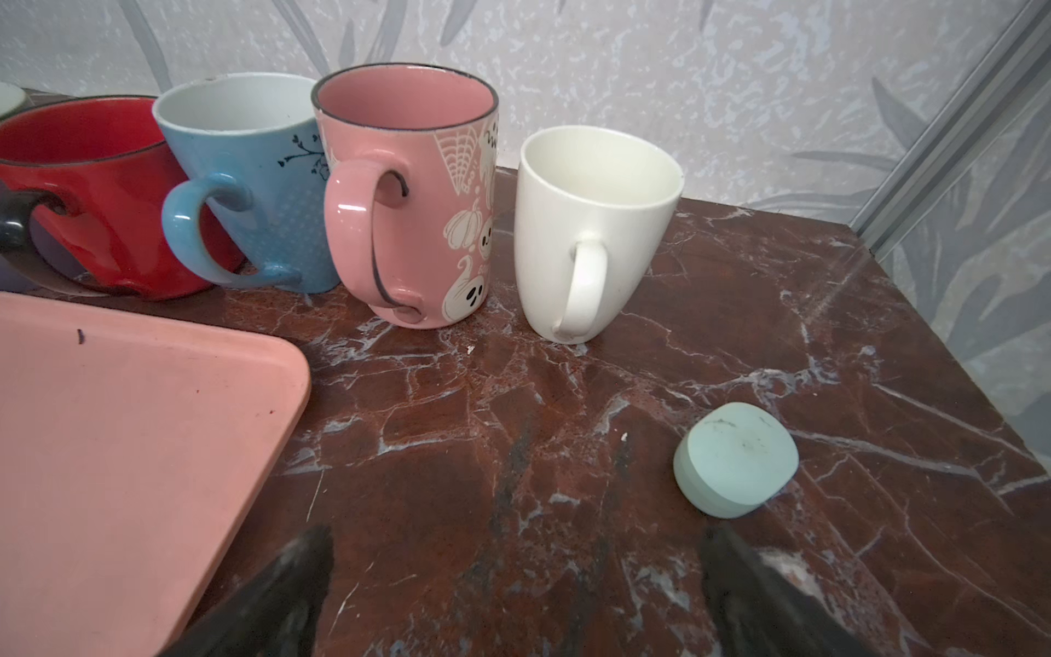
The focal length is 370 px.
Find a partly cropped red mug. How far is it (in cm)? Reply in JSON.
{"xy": [85, 182], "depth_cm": 17.6}
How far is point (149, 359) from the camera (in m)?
0.204
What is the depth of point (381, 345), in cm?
22.8
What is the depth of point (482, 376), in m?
0.220
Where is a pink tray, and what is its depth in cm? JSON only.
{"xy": [114, 444], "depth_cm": 17.3}
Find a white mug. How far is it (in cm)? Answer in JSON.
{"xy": [592, 228], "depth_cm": 16.3}
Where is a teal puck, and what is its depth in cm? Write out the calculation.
Position in the image: (737, 457)
Endpoints: (690, 502), (777, 420)
Span in the image = √((777 − 690)² + (502 − 420)²) = 120 px
Physical span ≈ 6.0 cm
Depth = focal length × physical span / span in the image = 370 × 6.0 / 120 = 18.5 cm
